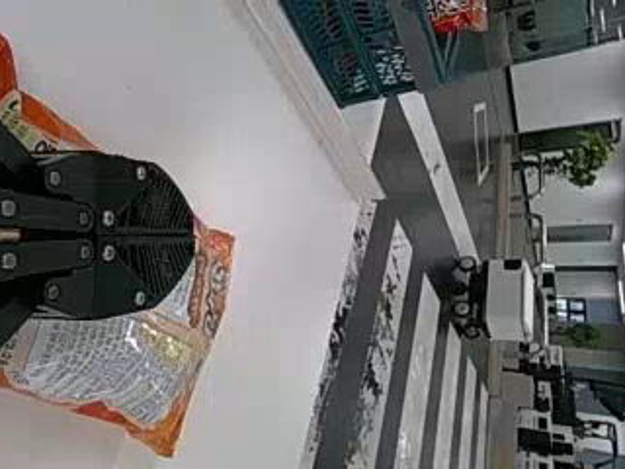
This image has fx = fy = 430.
depth from camera for pixel (x=575, y=200)
In m, please. Answer in JSON.

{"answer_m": 10.65}

depth from camera for pixel (x=459, y=374)
In m, please. Answer in JSON.

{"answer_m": 4.34}

depth from camera for pixel (x=428, y=253)
In m, please. Answer in JSON.

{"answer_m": 3.57}

depth from camera for pixel (x=114, y=147)
In m, please. Answer in JSON.

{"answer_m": 0.31}

depth from camera for pixel (x=622, y=360)
In m, please. Answer in JSON.

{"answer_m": 12.02}

depth from camera for pixel (x=438, y=231)
In m, please. Answer in JSON.

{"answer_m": 3.89}

If you stretched a string from pixel (x=438, y=231) straight to pixel (x=428, y=253), how long would it be in m? Answer in JSON.

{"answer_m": 0.41}

